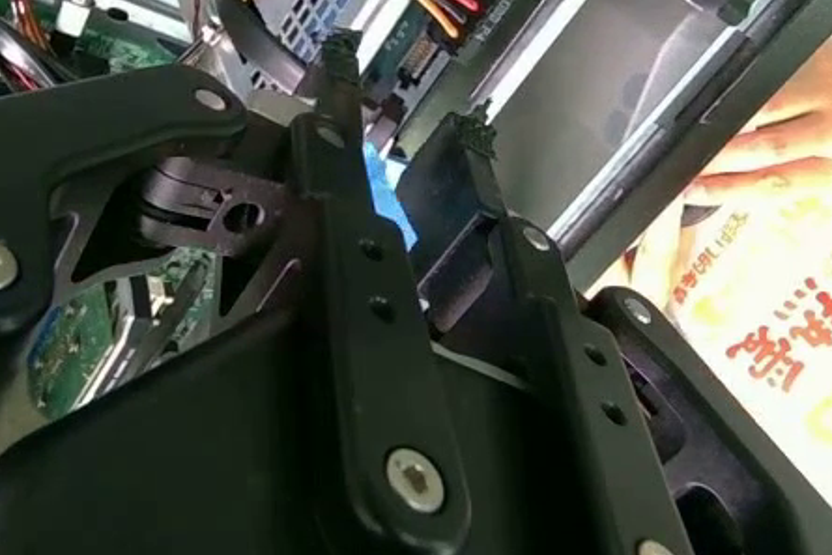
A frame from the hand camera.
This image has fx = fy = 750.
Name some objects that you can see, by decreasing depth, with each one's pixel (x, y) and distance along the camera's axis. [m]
green circuit board: [75, 337]; 0.335 m
green circuit board: [120, 53]; 0.307 m

